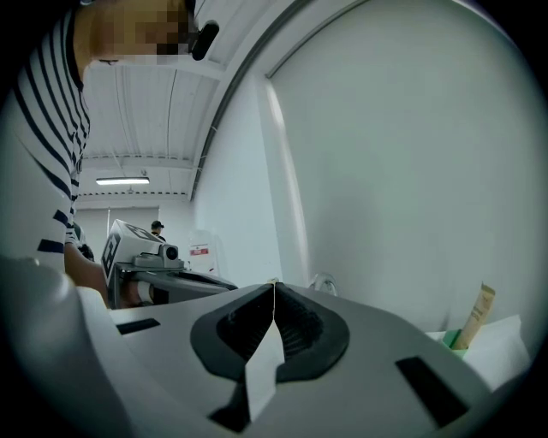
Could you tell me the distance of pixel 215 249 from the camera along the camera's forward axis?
1284 mm

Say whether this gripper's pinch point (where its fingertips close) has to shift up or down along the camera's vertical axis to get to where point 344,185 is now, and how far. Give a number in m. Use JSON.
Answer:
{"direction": "up", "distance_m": 0.185}

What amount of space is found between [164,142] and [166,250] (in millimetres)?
2568

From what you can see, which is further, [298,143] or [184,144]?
[184,144]

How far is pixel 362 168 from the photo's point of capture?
395 millimetres

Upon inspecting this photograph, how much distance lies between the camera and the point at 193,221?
11.523 ft

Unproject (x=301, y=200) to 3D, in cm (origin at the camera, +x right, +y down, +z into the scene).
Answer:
(13.1, -9.2, 61.7)

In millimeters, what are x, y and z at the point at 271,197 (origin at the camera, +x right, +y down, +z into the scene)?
(-17, -95, 545)

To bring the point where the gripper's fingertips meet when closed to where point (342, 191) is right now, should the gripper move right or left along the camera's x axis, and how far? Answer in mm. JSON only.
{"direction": "right", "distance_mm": 268}

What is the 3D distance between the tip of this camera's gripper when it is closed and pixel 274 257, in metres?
0.44

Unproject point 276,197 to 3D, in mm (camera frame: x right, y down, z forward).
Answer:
(5, -98, 562)

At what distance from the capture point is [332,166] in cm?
48.7

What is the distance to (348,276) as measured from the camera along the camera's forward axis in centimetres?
43.1

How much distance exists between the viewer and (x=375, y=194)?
367 mm

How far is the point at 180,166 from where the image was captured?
2.08 metres

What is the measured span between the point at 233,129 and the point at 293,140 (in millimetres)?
652

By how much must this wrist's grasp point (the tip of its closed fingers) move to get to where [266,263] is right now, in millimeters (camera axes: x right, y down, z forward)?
(-31, 153, 473)

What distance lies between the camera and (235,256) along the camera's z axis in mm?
886

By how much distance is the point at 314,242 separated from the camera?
0.56 metres

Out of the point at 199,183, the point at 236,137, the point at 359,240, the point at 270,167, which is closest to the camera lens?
the point at 359,240

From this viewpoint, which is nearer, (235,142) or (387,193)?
(387,193)

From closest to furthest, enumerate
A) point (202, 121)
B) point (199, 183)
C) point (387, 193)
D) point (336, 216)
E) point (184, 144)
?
1. point (387, 193)
2. point (336, 216)
3. point (202, 121)
4. point (184, 144)
5. point (199, 183)

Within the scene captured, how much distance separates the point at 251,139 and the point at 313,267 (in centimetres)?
77.6

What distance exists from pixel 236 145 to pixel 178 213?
3.60m

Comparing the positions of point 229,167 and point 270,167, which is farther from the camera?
point 229,167

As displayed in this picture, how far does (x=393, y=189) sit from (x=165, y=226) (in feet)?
14.71

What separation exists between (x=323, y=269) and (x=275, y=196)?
37.8cm
